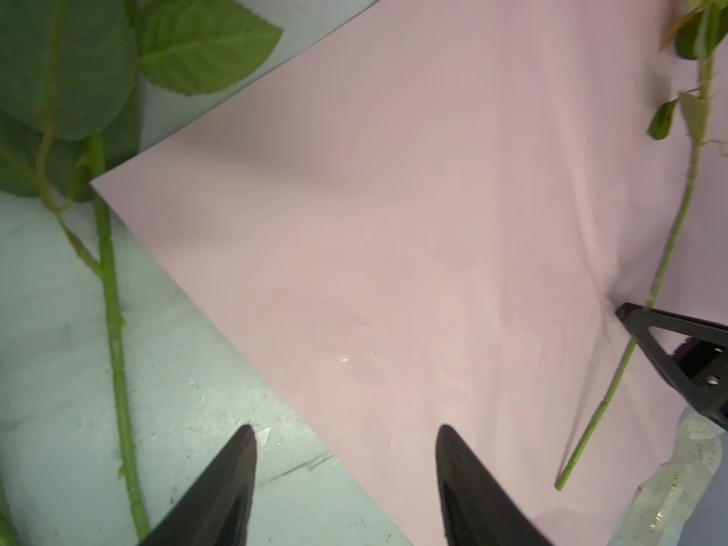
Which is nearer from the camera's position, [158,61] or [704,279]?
[158,61]

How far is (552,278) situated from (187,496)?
0.282 meters

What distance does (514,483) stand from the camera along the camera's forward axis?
298 mm

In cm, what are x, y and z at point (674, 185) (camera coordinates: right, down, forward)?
(31.8, -8.4, 32.9)

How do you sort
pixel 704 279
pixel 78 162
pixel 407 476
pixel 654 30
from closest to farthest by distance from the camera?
pixel 78 162
pixel 407 476
pixel 654 30
pixel 704 279

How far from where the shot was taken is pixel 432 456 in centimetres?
24.2

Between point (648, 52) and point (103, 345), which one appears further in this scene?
point (648, 52)

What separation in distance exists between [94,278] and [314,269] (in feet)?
0.322

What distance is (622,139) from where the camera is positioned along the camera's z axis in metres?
0.274

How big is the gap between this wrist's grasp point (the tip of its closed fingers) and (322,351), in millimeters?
90

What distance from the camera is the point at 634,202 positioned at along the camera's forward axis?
29.9cm

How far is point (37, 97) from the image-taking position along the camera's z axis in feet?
0.315

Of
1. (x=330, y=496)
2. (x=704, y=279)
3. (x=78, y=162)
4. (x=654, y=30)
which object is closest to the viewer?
(x=78, y=162)

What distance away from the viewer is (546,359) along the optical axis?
0.282 metres

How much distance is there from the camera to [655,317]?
0.897 feet

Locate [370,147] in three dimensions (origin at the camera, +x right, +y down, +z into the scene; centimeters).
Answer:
(0.3, -6.6, 17.2)

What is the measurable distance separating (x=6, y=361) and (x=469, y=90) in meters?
0.265

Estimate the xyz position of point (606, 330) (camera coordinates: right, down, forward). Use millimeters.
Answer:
(243, 54, 321)

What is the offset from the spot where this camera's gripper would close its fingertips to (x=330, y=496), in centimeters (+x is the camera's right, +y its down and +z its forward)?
(-1.8, 9.0, 11.2)

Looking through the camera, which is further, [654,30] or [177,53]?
[654,30]

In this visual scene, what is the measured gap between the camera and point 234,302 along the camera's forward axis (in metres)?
0.155

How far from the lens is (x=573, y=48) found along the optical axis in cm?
22.7

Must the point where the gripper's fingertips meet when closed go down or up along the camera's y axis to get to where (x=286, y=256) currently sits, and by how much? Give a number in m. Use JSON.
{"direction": "up", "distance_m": 0.058}

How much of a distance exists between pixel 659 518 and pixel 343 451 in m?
0.502

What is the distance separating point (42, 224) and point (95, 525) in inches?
5.40

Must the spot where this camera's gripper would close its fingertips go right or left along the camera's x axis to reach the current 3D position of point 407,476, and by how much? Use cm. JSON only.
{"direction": "right", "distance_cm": 3.7}

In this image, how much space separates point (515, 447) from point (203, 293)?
11.49 inches
